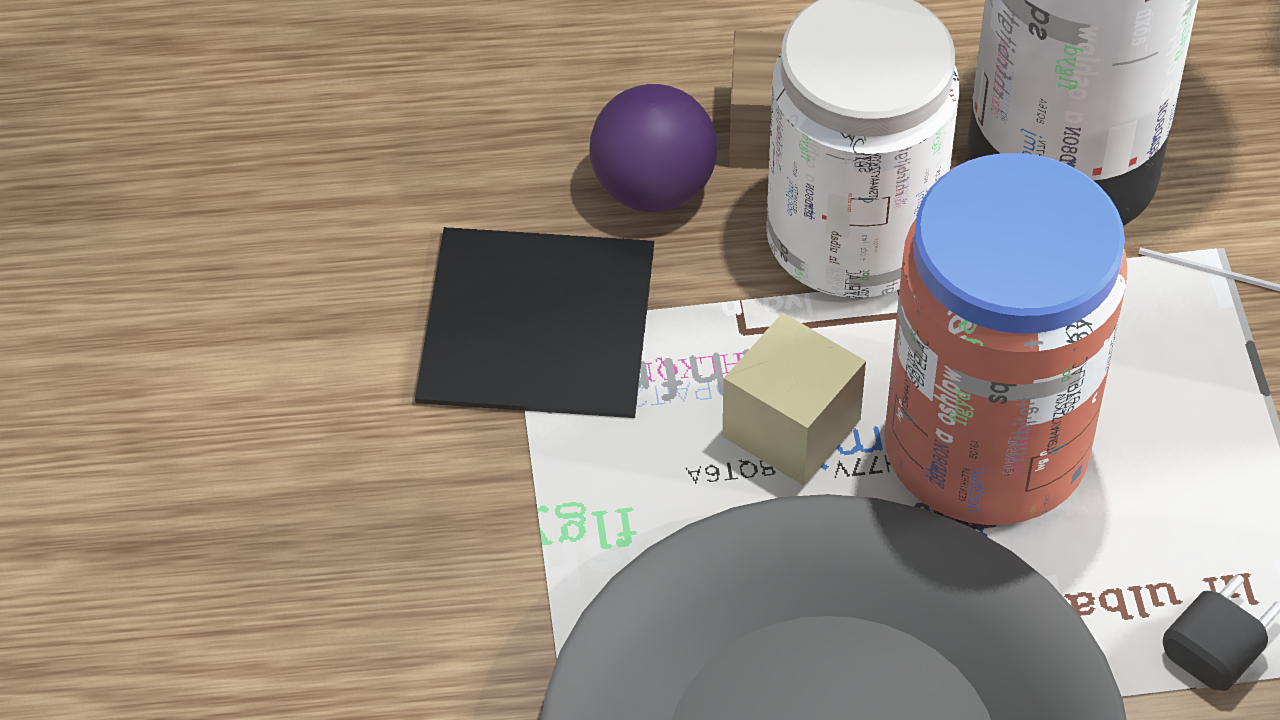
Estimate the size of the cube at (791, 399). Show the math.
True span ≈ 5.8 cm
Edge pixels: (757, 456), (828, 339)
Apparent span = √((828 − 757)² + (456 − 339)²) = 137 px
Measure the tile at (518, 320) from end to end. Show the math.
True span ≈ 9.4 cm
Edge pixels: (429, 314), (644, 329)
Apparent span = √((644 − 429)² + (329 − 314)²) = 216 px
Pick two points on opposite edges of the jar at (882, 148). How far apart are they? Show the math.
True span ≈ 7.5 cm
Edge pixels: (770, 144), (951, 151)
Apparent span = √((951 − 770)² + (151 − 144)²) = 181 px
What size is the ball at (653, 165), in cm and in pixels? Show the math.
True span ≈ 5.5 cm
Edge pixels: (653, 84), (653, 211)
Apparent span = 211 − 84 = 127 px
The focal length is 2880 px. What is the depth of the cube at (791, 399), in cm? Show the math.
Depth = focal length × true span ÷ apparent span = 2880 × 5.8 ÷ 137 = 121.9 cm
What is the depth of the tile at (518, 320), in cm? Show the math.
Depth = focal length × true span ÷ apparent span = 2880 × 9.4 ÷ 216 = 125.3 cm
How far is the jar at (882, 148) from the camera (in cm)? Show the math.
Depth = focal length × true span ÷ apparent span = 2880 × 7.5 ÷ 181 = 119.3 cm
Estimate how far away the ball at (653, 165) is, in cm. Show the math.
Depth = focal length × true span ÷ apparent span = 2880 × 5.5 ÷ 127 = 124.7 cm
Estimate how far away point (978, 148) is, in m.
1.27
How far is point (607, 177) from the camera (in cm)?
126.0
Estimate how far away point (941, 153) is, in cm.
119.8
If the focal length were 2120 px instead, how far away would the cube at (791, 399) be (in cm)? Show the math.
Depth = focal length × true span ÷ apparent span = 2120 × 5.8 ÷ 137 = 89.8 cm
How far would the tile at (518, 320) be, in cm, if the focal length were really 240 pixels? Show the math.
Depth = focal length × true span ÷ apparent span = 240 × 9.4 ÷ 216 = 10.4 cm
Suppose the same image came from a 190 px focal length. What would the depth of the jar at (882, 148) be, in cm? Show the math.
Depth = focal length × true span ÷ apparent span = 190 × 7.5 ÷ 181 = 7.9 cm
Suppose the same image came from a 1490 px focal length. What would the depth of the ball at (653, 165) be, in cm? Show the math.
Depth = focal length × true span ÷ apparent span = 1490 × 5.5 ÷ 127 = 64.5 cm
